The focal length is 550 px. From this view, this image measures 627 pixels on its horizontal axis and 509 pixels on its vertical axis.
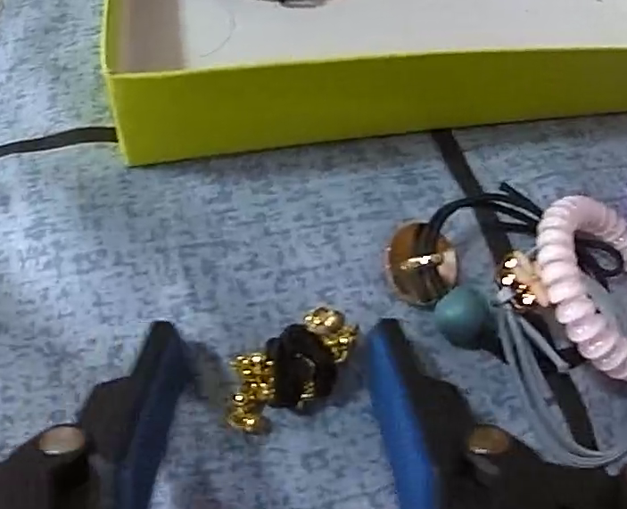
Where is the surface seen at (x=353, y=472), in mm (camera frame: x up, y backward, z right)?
(-47, -112, 9)

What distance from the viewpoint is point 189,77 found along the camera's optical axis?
0.402 ft

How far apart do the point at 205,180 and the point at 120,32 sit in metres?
0.054

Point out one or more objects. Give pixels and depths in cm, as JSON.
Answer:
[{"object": "lime-green tray", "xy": [413, 102], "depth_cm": 14.7}, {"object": "teal bead", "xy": [462, 317], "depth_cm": 12.5}, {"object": "gold disc", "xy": [420, 263], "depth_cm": 13.0}]

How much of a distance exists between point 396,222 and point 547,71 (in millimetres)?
65

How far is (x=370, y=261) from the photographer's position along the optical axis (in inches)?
5.45

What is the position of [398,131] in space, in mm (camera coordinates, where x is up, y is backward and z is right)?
(36, -157, 25)

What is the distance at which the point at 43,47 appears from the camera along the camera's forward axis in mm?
173

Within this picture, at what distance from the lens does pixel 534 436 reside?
0.380 feet

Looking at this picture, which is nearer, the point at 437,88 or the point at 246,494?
the point at 246,494

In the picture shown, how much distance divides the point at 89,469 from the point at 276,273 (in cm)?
7.2

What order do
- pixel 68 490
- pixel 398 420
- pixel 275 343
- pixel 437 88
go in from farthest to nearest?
pixel 437 88
pixel 275 343
pixel 398 420
pixel 68 490

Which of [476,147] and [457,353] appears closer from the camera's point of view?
[457,353]

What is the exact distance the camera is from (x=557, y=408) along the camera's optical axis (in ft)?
0.390

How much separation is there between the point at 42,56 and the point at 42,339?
0.109m

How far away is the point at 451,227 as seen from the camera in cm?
14.6

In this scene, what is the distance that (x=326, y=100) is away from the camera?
139 millimetres

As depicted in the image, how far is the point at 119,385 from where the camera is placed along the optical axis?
93 mm
